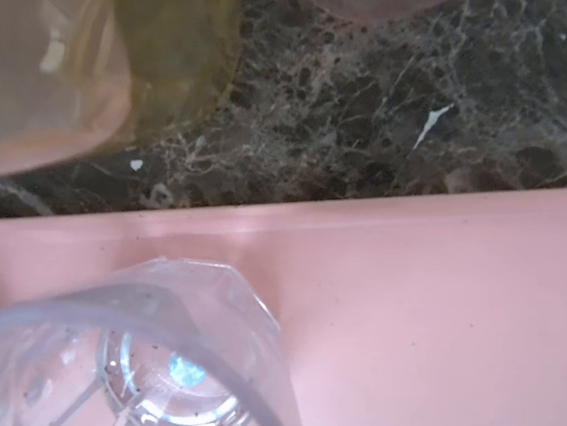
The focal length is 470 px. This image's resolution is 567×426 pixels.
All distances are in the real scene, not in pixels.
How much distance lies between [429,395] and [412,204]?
0.07 meters

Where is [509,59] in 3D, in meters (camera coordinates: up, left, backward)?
(0.048, -0.076, -0.158)

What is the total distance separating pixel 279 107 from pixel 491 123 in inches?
2.84

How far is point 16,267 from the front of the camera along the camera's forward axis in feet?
0.53

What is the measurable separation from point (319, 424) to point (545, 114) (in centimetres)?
12.8

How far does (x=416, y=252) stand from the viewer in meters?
0.16

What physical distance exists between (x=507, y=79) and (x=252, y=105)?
3.39 inches

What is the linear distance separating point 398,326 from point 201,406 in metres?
0.07

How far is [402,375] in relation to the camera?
16.5cm

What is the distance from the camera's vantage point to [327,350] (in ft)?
0.54

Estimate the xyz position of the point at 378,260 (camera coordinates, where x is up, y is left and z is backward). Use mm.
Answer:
(-15, -33, -160)

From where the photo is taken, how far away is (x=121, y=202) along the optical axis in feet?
0.54

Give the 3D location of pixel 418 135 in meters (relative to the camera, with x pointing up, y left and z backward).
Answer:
(0.024, -0.046, -0.161)

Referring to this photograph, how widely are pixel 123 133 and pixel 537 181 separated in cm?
14.3

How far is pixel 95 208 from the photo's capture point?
0.545ft

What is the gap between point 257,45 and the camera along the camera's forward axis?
15.9 cm

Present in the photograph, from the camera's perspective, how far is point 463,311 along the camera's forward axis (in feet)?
0.53

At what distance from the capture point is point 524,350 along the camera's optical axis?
0.16 meters
